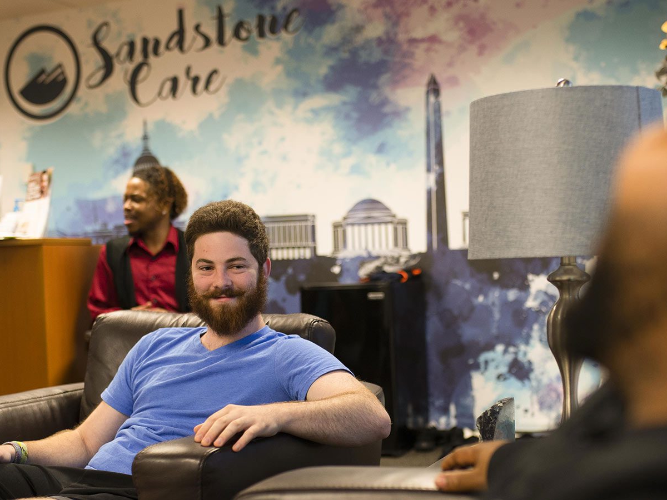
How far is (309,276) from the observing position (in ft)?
16.3

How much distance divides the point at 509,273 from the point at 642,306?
4.07 metres

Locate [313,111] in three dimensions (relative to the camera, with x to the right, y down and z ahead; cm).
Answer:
(-13, -89, 491)

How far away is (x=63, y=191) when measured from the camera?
18.4 feet

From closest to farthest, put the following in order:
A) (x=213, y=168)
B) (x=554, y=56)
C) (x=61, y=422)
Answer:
1. (x=61, y=422)
2. (x=554, y=56)
3. (x=213, y=168)

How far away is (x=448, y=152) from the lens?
457cm

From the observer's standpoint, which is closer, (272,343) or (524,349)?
(272,343)

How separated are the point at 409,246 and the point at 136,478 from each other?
3.31 metres

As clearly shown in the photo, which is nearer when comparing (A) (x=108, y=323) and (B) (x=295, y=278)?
(A) (x=108, y=323)

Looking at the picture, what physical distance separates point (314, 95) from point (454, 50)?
94cm

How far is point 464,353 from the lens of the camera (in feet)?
15.0

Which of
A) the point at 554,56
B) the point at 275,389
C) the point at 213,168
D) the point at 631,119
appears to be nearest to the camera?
the point at 631,119

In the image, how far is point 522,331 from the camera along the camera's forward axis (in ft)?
14.5

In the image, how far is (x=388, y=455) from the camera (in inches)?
165

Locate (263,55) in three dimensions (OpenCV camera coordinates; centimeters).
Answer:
(-46, -128, 506)

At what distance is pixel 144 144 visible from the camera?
5362mm

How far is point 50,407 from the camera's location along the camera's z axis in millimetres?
2481

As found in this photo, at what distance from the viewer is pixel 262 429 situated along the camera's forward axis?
1.56 meters

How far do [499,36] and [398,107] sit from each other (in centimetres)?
73

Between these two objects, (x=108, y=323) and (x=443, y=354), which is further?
(x=443, y=354)

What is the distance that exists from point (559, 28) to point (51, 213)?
376cm

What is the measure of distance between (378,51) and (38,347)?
2620 millimetres

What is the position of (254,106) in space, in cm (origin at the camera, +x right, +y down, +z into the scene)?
(-52, -95, 507)
